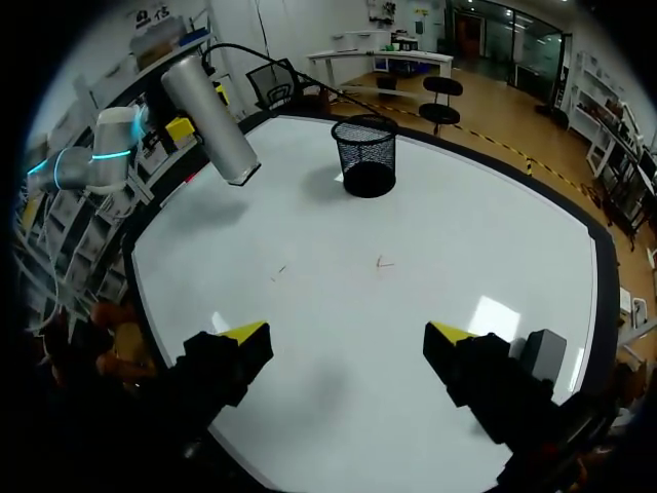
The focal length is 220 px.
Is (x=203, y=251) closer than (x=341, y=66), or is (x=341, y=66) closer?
(x=203, y=251)

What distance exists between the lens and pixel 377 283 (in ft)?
0.781

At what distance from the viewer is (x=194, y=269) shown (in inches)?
11.43

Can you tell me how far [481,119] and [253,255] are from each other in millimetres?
2831

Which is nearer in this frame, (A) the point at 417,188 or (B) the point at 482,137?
(A) the point at 417,188

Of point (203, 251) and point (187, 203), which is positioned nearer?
point (203, 251)

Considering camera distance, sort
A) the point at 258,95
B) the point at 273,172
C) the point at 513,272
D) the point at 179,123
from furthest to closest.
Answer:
the point at 258,95 → the point at 273,172 → the point at 513,272 → the point at 179,123

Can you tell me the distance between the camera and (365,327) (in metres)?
0.214

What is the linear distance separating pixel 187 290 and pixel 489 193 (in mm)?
505

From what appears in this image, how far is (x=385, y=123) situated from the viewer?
0.849 feet

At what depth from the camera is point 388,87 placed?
2296 mm

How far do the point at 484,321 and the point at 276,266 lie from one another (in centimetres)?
26.0

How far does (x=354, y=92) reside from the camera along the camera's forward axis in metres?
2.688

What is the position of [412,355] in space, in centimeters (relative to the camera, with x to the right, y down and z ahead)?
(6.9, 10.9, 18.9)

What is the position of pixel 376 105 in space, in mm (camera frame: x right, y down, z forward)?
(418, -1798, 2299)

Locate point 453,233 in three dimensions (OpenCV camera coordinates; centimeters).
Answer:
(14.3, -1.7, 25.6)

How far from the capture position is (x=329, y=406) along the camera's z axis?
0.568 feet

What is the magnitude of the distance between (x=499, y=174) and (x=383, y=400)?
0.397 metres

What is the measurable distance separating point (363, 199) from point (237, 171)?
0.593ft

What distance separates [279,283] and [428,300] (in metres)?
0.176

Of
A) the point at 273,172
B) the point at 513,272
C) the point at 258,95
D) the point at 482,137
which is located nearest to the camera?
the point at 513,272

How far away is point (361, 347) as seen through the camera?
0.666ft

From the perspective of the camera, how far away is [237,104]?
4.982ft
